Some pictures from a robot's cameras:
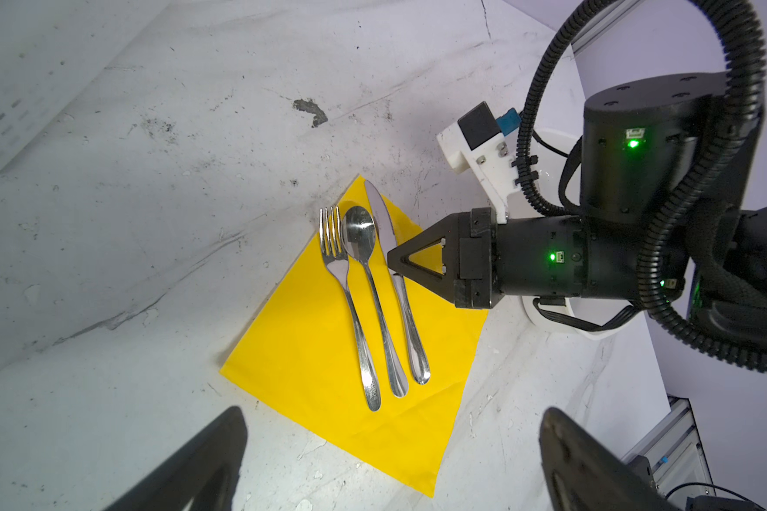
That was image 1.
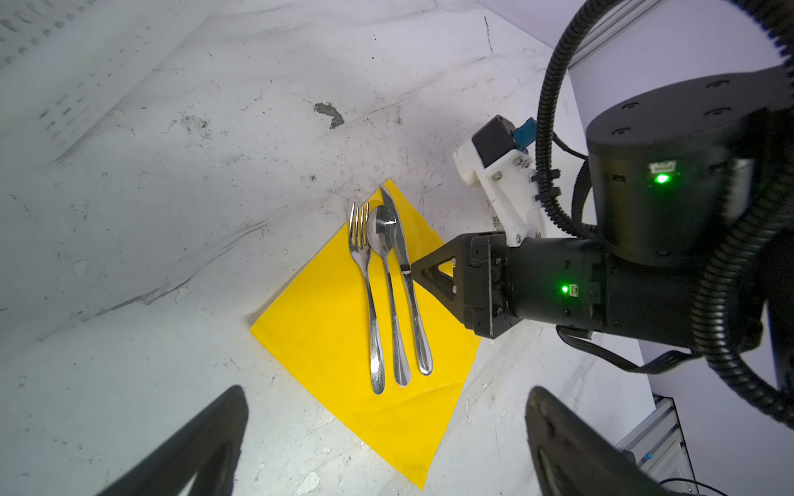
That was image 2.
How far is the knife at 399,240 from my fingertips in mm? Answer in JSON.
{"result_mm": 207}
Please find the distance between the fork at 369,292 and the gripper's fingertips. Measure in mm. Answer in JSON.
{"result_mm": 174}
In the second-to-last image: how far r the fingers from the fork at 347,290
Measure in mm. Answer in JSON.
{"result_mm": 169}
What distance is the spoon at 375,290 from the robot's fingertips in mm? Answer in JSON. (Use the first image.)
{"result_mm": 179}
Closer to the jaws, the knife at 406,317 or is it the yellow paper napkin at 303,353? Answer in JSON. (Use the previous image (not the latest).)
{"result": "yellow paper napkin"}
